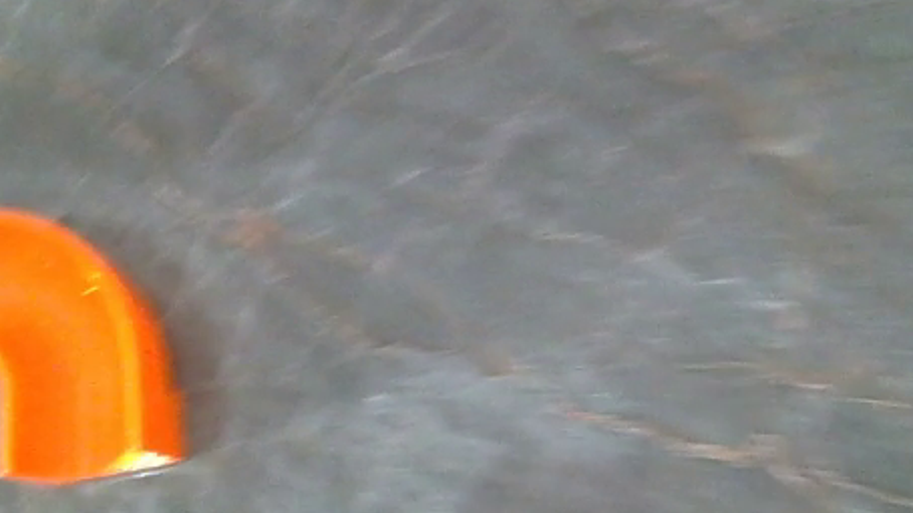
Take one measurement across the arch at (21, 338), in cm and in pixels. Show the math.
True size: about 6.3 cm
Endpoints: (5, 209), (39, 481)
Apparent size = sqrt((39 - 5)^2 + (481 - 209)^2) = 274 px
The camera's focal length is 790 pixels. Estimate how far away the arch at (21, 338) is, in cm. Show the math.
Depth = focal length * true size / apparent size = 790 * 6.3 / 274 = 18.2 cm
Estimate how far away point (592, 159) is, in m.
0.178
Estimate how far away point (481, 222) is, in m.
0.178
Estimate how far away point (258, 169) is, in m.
0.192
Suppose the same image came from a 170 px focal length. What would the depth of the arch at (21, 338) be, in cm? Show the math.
Depth = focal length * true size / apparent size = 170 * 6.3 / 274 = 3.9 cm
